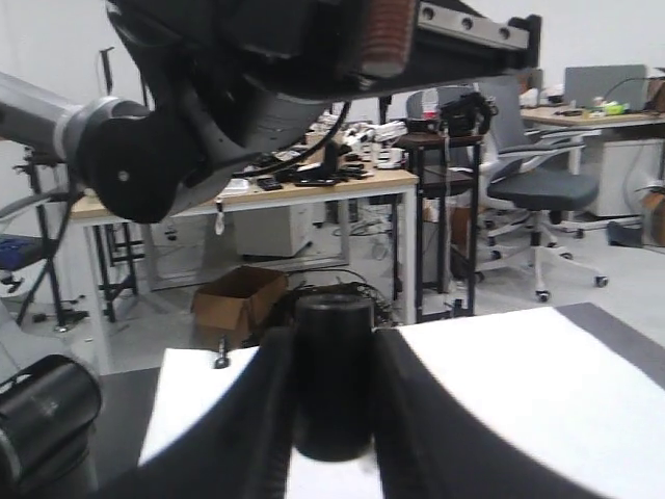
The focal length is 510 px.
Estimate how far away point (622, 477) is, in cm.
48.1
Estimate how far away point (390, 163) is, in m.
2.039
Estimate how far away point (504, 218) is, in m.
3.351
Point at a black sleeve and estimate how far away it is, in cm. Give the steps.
Pixel: (333, 401)
Opposite edges: (331, 462), (334, 293)
Size in pixels = √((334 − 331)² + (462 − 293)²) = 169 px
Real size ≈ 3.5 cm
Distance from the camera = focal length × real size / size in pixels = 510 × 3.5 / 169 = 10.6 cm
